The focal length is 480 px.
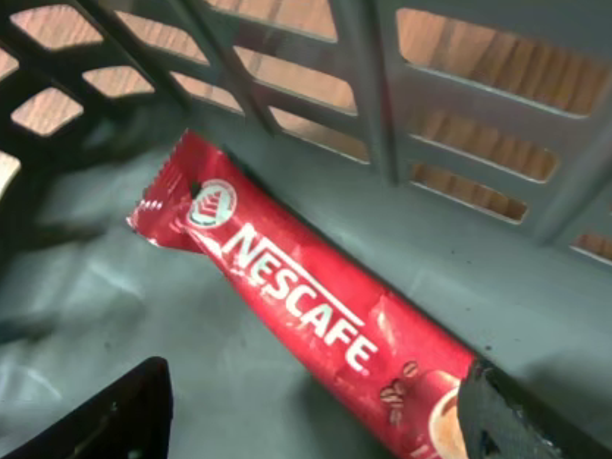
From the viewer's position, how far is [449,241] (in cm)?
11.8

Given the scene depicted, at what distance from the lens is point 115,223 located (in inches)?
5.93

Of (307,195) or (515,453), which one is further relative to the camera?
(307,195)

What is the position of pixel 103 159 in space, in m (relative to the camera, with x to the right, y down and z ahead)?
(-0.064, -0.022, 0.150)

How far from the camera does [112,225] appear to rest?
151 mm

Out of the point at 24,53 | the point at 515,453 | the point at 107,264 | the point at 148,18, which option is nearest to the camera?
the point at 515,453

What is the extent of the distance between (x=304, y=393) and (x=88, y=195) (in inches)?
3.60

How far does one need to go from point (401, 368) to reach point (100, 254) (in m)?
0.099

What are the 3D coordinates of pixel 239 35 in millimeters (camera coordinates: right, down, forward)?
(-12, -36, 87)

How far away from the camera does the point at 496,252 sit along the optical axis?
0.378 feet

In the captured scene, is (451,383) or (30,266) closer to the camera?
(451,383)

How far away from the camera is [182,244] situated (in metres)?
0.136

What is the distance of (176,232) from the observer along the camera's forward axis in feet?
0.437

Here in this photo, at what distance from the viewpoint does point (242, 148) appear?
13.9cm

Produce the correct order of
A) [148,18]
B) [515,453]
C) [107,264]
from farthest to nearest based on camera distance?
1. [107,264]
2. [148,18]
3. [515,453]

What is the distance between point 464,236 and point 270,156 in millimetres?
58

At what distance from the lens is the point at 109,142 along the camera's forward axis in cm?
14.8

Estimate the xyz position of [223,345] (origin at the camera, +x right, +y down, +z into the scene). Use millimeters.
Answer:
(-23, 32, 133)

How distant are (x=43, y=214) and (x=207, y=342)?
0.069 meters

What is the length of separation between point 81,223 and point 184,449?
7.6 cm

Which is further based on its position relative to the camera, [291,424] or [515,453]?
[291,424]

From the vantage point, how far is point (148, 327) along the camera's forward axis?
0.464 ft
